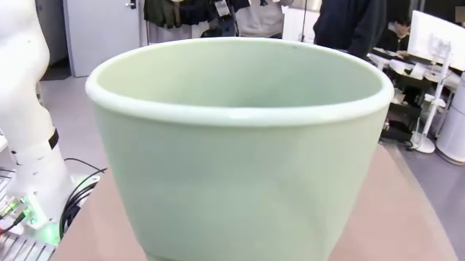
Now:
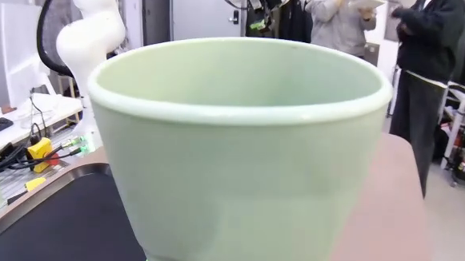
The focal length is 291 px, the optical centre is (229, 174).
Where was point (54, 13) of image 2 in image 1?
out of view
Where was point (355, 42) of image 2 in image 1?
[274, 20]
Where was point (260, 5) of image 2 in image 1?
[229, 11]
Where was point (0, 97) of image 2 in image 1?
out of view
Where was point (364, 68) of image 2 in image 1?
on the gripper
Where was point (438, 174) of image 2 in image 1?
hidden
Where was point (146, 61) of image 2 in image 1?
on the gripper
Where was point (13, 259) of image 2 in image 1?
out of view
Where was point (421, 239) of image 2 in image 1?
[443, 260]
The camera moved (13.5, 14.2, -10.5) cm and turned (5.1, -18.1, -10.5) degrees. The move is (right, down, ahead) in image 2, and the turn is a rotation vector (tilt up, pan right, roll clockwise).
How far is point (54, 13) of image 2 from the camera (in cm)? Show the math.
In image 1: out of view, so can't triangulate
Estimated depth ≈ 266.9 cm
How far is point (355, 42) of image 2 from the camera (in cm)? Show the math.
In image 1: (274, 20)
Lens distortion: too large to triangulate
Estimated depth ≈ 166.9 cm
